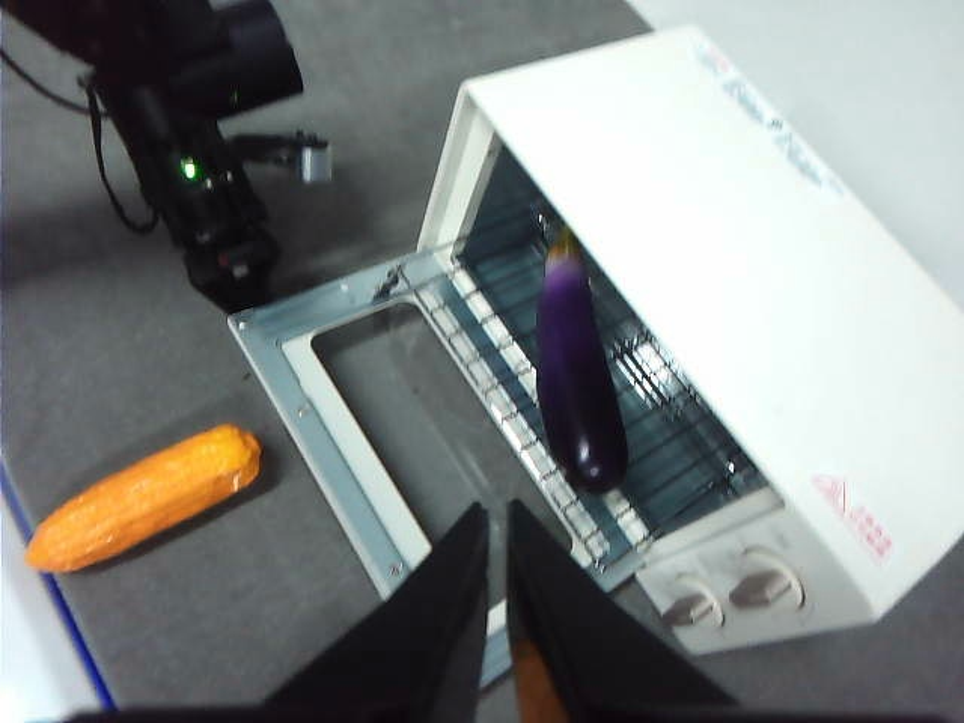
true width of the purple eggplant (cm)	4.5
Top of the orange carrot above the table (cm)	4.3
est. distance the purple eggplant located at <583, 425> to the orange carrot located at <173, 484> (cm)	24.9
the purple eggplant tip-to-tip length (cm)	16.6
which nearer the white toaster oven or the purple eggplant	white toaster oven
